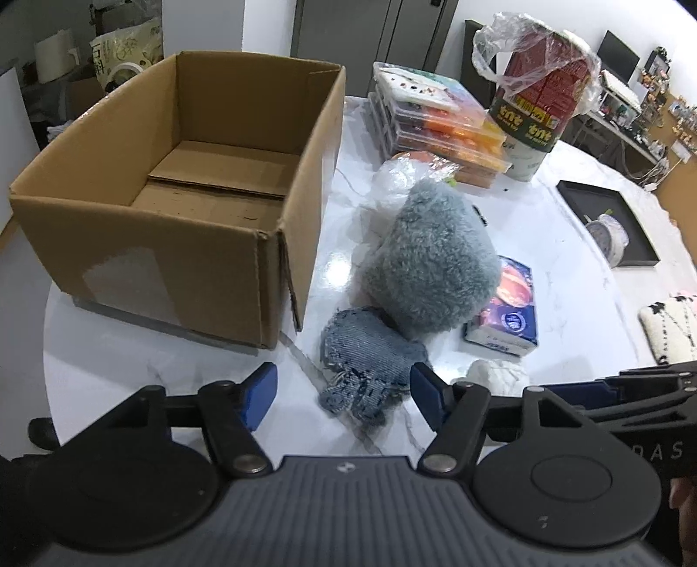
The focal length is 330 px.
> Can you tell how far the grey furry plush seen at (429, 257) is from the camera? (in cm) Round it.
15 centimetres
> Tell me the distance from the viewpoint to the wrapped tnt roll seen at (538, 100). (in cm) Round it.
27 centimetres
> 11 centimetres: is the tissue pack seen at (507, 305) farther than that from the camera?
yes
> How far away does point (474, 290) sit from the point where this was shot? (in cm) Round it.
15 centimetres
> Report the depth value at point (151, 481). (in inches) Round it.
2 inches
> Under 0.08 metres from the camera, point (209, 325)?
no
